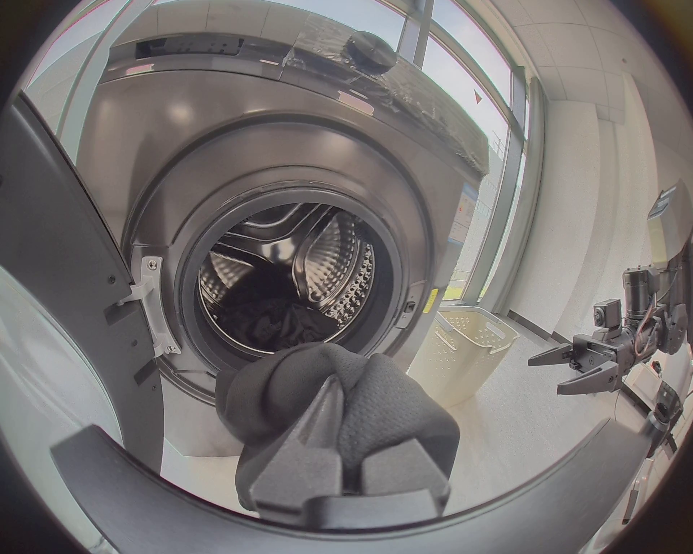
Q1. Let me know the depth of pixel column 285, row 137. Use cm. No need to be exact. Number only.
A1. 15

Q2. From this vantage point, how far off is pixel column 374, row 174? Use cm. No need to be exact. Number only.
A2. 20

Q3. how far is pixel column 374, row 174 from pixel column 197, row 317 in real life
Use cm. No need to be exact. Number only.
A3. 27

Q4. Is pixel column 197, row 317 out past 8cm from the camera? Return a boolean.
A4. True

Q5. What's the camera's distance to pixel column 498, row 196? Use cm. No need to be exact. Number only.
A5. 136

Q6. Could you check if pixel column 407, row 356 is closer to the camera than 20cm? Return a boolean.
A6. False

